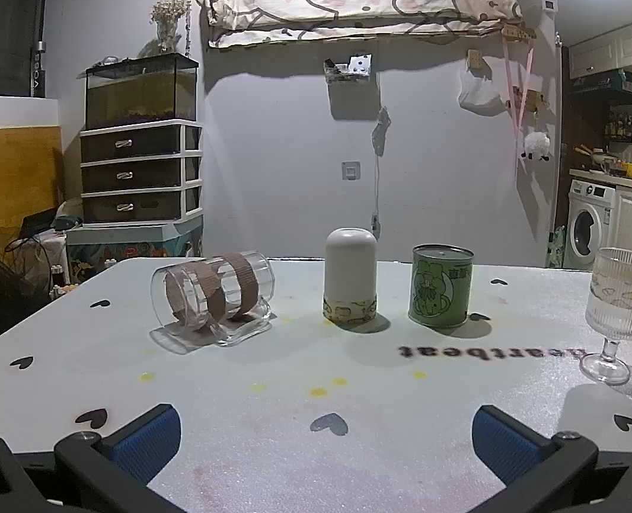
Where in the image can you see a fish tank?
(141, 95)

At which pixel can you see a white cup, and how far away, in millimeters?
(351, 282), 502 millimeters

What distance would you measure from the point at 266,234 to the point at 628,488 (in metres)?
1.358

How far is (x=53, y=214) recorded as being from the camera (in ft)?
4.239

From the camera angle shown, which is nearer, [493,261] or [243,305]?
[243,305]

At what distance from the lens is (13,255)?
1.076 meters

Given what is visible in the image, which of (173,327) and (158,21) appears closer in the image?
(173,327)

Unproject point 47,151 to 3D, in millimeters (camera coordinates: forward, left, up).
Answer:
(1295, 917, 383)

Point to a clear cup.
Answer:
(214, 299)

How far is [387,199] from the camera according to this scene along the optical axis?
1336 millimetres

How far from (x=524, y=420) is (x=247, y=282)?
32.1 cm

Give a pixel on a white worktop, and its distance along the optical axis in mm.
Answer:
(268, 442), 293 mm

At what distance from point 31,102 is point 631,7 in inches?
115.75

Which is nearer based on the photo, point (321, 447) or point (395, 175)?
point (321, 447)

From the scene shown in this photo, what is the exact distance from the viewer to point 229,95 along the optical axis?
1.298 metres

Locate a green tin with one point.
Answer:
(442,284)

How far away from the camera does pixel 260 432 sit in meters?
0.305

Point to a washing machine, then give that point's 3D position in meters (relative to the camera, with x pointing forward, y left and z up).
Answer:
(590,223), at (2.680, -1.917, 0.284)

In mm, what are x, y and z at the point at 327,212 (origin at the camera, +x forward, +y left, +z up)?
(1362, -35, 136)

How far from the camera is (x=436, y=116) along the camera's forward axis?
4.124 ft

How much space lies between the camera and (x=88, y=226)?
1.155 metres

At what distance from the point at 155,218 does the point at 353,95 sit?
67.5cm

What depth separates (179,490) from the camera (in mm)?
238
